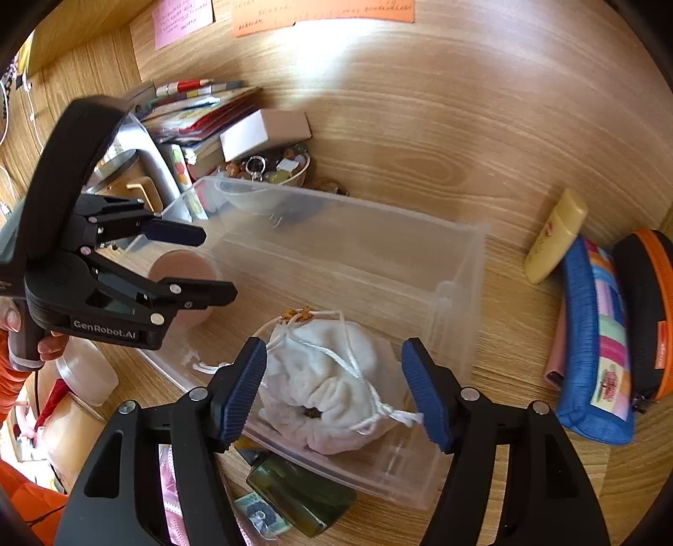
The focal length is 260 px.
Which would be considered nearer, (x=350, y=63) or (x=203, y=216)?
(x=350, y=63)

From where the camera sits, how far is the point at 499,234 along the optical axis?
9.76 inches

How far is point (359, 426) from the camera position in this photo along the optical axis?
99 mm

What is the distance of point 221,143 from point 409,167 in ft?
0.681

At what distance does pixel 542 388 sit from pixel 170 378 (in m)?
0.266

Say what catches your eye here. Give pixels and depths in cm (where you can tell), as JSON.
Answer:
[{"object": "pink round macaron-shaped case", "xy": [181, 269], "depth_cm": 17.7}, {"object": "green bottle", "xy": [299, 492], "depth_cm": 10.3}, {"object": "yellow sunscreen bottle", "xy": [555, 235]}, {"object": "white drawstring pouch", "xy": [328, 382], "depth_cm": 10.8}, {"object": "clear plastic bin", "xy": [463, 269]}]

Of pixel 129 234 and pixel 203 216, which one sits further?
pixel 203 216

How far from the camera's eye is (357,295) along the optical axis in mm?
221

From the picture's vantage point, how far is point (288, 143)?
256 millimetres

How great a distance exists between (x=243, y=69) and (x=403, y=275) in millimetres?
308

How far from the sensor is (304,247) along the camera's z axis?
246 millimetres

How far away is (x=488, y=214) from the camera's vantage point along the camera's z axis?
0.786 ft

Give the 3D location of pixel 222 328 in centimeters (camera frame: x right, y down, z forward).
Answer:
(-9.4, 4.2, 20.8)

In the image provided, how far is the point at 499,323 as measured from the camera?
0.635ft

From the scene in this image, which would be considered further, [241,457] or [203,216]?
[203,216]

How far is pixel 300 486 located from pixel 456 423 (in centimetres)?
9.4

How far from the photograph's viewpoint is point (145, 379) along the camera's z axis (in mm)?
177

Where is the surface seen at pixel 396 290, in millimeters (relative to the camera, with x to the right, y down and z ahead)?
(55, 10, 219)
